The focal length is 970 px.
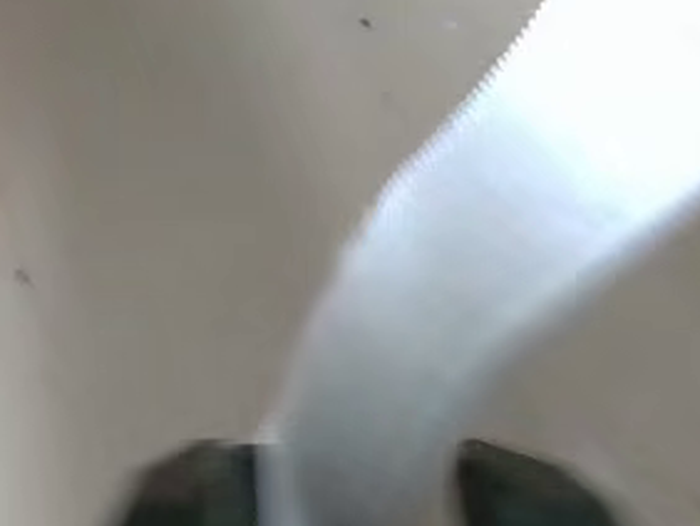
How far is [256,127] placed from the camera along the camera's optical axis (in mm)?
142

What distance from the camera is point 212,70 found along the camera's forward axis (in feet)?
0.49

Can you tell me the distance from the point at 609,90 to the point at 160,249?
7.3cm

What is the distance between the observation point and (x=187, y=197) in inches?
5.62

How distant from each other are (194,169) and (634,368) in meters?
0.08

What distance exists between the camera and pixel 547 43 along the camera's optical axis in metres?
0.09

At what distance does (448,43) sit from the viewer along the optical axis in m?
0.13

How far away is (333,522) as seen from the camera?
8.7 cm

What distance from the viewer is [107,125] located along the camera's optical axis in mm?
157

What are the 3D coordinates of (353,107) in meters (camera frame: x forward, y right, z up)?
(0.134, 0.000, 0.020)

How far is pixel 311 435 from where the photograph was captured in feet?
0.32

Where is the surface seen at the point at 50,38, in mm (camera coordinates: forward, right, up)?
(172, -52, 39)

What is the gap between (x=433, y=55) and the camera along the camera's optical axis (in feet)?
0.43

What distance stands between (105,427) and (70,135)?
0.174ft

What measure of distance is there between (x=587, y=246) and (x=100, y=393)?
7.6 centimetres

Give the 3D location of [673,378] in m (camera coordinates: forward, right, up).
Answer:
(0.091, 0.029, -0.011)
